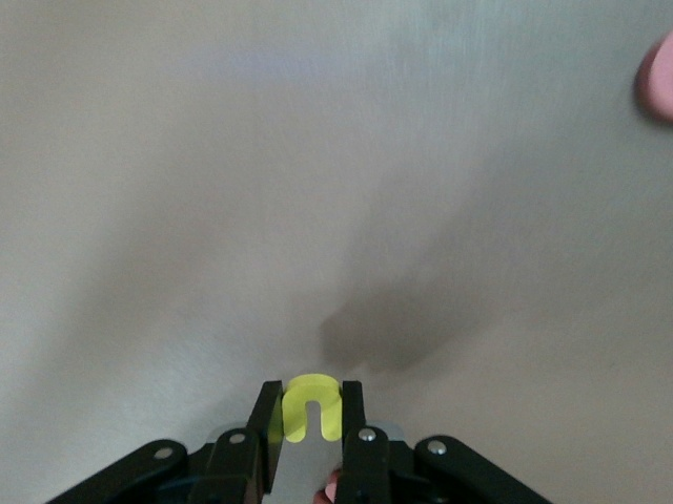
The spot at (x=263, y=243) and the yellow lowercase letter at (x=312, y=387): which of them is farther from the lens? the spot at (x=263, y=243)
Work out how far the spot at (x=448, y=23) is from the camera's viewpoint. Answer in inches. 6.0 in
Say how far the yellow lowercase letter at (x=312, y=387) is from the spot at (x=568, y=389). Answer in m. 0.110 m
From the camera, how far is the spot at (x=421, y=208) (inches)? 6.5 in
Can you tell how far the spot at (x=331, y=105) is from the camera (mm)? 161 mm
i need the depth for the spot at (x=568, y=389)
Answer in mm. 170 mm
